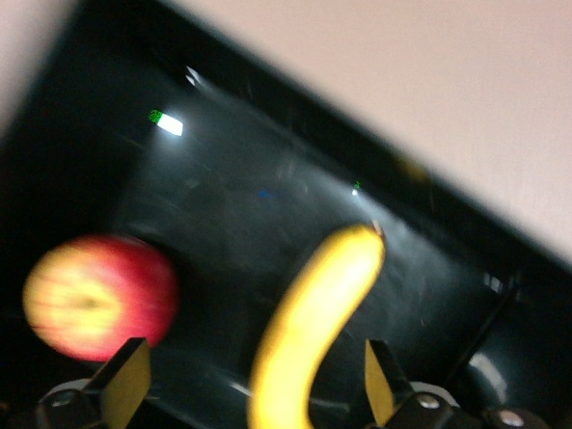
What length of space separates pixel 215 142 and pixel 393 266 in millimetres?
155

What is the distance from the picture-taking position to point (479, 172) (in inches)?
10.49

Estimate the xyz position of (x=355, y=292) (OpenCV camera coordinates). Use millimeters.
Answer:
(41, 47, 223)

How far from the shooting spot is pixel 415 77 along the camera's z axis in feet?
0.853

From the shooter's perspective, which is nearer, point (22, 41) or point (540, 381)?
point (540, 381)

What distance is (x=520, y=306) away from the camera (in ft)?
0.837

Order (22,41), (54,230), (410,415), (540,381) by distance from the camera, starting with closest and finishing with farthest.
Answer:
1. (410,415)
2. (540,381)
3. (54,230)
4. (22,41)

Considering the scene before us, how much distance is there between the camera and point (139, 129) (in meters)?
0.252

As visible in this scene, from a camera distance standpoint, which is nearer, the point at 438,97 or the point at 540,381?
the point at 540,381

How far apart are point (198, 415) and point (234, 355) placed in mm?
55

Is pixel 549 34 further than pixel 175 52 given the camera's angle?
Yes

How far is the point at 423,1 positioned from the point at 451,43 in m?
0.034

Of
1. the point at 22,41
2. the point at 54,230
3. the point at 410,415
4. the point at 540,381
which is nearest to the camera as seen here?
the point at 410,415

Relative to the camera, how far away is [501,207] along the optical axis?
26.9cm

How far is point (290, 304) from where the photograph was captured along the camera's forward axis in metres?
0.230

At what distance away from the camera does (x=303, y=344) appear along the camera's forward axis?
22.0 centimetres

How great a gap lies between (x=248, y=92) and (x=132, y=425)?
236 millimetres

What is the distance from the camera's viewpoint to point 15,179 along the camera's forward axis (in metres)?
0.175

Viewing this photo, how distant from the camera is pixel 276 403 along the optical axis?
0.222m

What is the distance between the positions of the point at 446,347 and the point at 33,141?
11.45 inches

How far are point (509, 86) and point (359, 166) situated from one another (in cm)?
12.9

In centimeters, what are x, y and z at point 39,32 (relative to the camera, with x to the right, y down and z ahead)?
(-17.1, -12.6, 25.6)

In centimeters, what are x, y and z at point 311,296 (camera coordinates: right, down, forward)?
(1.5, 4.9, 22.2)
